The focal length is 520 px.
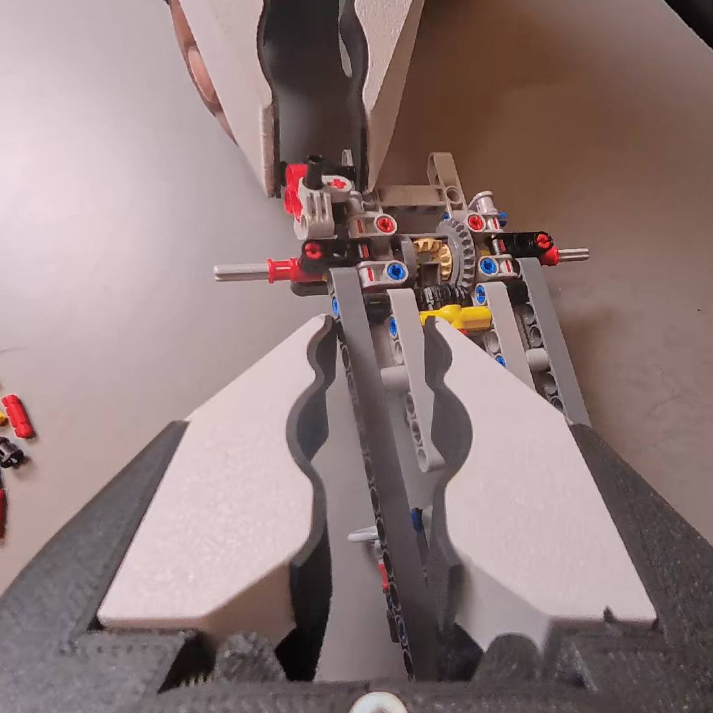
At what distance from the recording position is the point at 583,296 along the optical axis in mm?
216

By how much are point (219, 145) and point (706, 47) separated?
24.6 cm

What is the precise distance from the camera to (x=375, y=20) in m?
0.152

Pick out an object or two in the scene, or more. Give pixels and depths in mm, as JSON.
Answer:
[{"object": "chassis", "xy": [406, 268], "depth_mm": 158}]

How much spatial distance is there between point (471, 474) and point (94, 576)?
0.056m

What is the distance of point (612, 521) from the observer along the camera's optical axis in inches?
2.89

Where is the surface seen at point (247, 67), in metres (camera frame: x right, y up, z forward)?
(-0.029, 0.079, 0.147)

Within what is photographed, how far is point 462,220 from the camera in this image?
0.176m

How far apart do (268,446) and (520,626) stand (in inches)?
1.90

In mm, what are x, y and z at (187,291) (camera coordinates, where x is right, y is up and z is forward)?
(-64, 24, 203)

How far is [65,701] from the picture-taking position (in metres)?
0.056

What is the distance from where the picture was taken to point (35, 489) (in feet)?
0.590

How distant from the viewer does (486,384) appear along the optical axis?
105mm

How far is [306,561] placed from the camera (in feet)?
0.231
